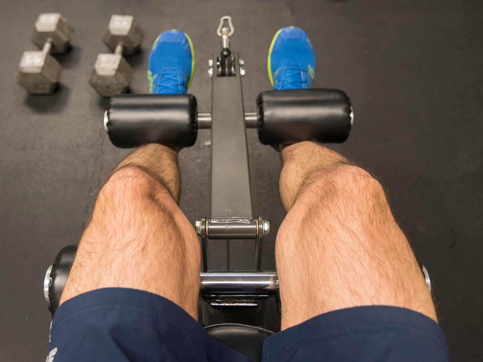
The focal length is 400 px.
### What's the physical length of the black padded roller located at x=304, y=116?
approx. 16.9 cm

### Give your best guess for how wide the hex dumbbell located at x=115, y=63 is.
approx. 9.6 cm

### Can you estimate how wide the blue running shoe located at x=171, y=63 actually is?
approx. 10.6 cm

